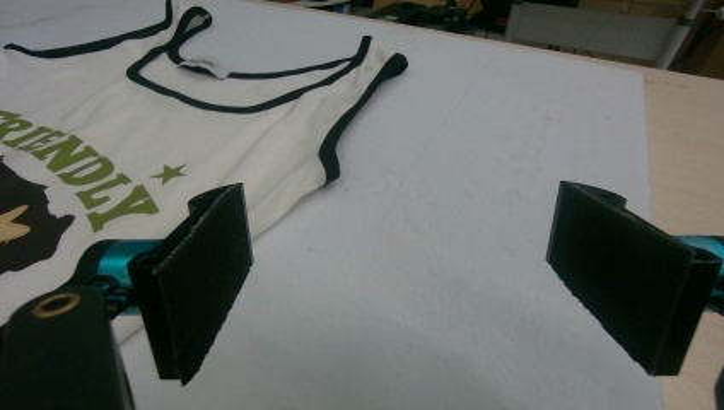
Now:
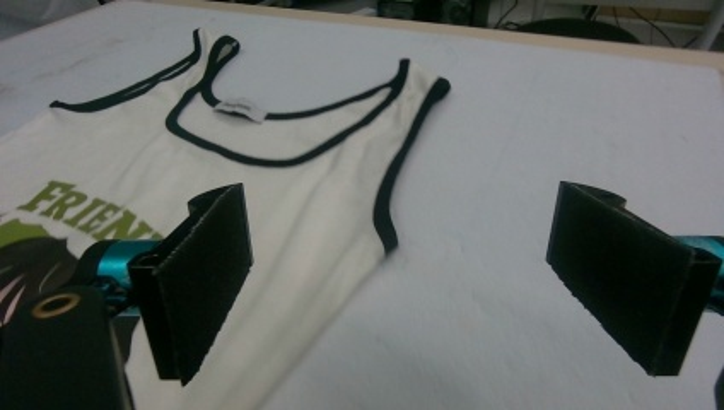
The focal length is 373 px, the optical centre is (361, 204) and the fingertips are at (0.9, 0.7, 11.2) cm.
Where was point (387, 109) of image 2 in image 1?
[345, 75]
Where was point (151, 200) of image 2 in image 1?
[100, 131]
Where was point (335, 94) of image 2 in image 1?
[298, 63]
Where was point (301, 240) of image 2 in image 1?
[247, 168]
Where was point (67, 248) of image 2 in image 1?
[2, 163]
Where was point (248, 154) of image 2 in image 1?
[206, 101]
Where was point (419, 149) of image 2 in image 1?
[371, 108]
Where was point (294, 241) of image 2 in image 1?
[240, 169]
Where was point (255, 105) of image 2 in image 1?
[219, 63]
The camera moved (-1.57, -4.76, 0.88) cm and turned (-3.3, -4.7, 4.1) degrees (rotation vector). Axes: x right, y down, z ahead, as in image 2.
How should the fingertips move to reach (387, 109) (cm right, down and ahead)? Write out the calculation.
Same point in image 1: (345, 75)
Lens distortion: small
With the camera's turn undone = (345, 75) rotated by (3.3, 4.7, -4.1) degrees = (365, 51)
Shift in y = 51 - 109 = -58 px
Pixels from centre = 51 - 204 = -153 px
Depth = (focal length · move down - pixels from centre · move ahead) / shift = (373 · (-4.76) - (-153) · 0.88) / (-58) = (-1775.48 - (-134.64)) / (-58) = -1640.84 / (-58) = 28.3 cm
Right of the camera = (x - centre x) · depth / focal length = (387 - 361) · 28.3 / 373 = 2.0 cm
Down from the camera = (y - centre y) · depth / focal length = (109 - 204) · 28.3 / 373 = -7.2 cm
From the fingertips = (right, down, depth) - fingertips = (2.0, -7.2, 28.3) - (0.9, 0.7, 11.2) = (1.1, -7.9, 17.1) cm
If I closed now, would that point be between the fingertips? no
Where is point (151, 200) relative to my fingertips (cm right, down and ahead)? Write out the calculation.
Same point in image 1: (100, 131)
Lens distortion: small
With the camera's turn undone = (100, 131) rotated by (3.3, 4.7, -4.1) degrees = (136, 130)
Shift in y = 130 - 200 = -70 px
Pixels from centre = 130 - 204 = -74 px
Depth = (focal length · move down - pixels from centre · move ahead) / shift = (373 · (-4.76) - (-74) · 0.88) / (-70) = (-1775.48 - (-65.12)) / (-70) = -1710.36 / (-70) = 24.4 cm
Right of the camera ≈ -13.9 cm
Down from the camera ≈ -0.3 cm
From the fingertips = (right, down, depth) - fingertips = (-13.9, -0.3, 24.4) - (0.9, 0.7, 11.2) = (-14.8, -1.0, 13.2) cm
If I closed now, would that point be between the fingertips? no
